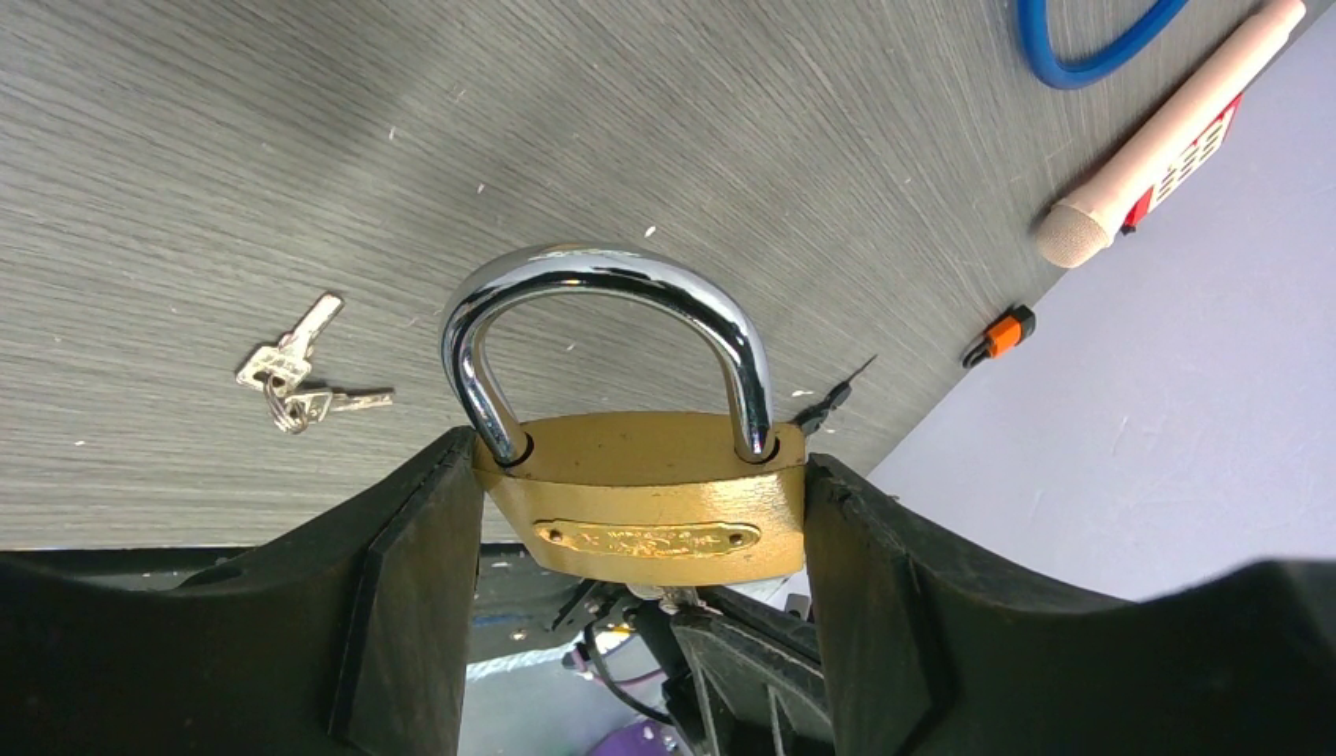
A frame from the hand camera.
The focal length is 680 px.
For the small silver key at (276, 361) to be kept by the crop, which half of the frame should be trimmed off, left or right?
right
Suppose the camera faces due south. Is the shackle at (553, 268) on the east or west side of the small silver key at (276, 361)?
west
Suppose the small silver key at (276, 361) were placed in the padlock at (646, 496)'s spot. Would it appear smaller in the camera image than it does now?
no
